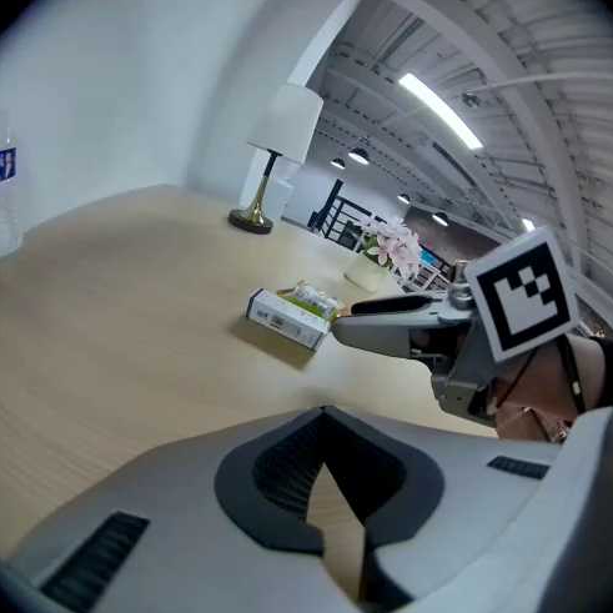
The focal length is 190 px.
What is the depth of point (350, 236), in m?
3.407
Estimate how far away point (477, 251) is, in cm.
425.2
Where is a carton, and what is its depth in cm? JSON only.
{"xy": [286, 317], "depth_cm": 22.2}
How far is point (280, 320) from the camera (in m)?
0.225
